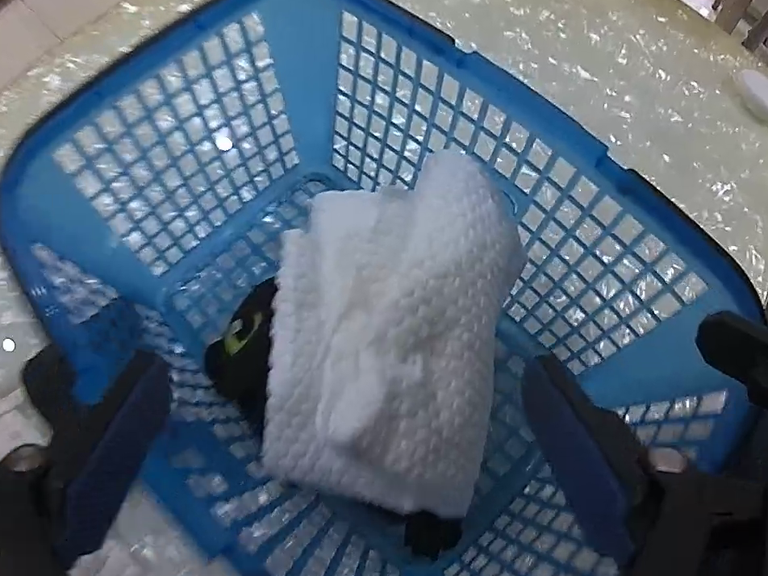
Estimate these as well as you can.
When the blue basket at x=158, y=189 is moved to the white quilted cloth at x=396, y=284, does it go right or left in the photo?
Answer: right
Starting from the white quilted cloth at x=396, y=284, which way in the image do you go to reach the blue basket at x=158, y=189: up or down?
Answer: up
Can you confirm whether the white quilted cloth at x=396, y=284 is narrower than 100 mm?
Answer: yes
